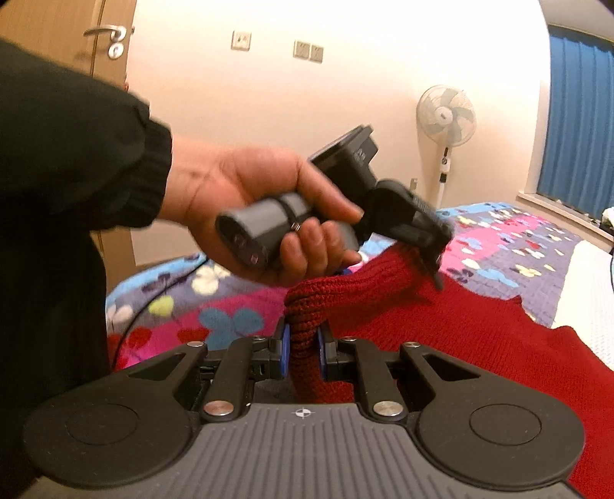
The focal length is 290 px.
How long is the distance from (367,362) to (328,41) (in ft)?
5.218

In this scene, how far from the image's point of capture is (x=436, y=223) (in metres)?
0.228

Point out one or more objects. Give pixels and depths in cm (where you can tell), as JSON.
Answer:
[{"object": "standing fan", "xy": [447, 114], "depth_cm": 158.0}, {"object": "sweater", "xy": [479, 338]}, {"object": "black sleeve", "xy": [77, 153]}, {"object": "wooden door", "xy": [57, 30]}]

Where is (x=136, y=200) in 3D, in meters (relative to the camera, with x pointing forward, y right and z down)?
(0.161, -0.108, -0.036)

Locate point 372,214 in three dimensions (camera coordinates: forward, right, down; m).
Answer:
(0.250, 0.061, -0.038)

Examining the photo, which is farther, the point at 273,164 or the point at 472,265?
the point at 472,265

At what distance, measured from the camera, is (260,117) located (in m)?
1.202

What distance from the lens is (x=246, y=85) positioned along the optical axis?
1090mm

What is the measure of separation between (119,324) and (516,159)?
7.439 ft

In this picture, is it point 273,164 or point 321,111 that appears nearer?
point 273,164

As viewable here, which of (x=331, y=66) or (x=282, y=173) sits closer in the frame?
(x=282, y=173)

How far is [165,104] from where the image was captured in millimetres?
940

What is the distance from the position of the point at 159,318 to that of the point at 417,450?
31.0cm

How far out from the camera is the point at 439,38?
1563 millimetres

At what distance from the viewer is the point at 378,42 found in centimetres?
132.8

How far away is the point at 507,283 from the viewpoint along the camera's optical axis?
450 mm

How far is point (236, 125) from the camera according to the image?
1.158m

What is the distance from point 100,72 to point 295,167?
0.925 metres
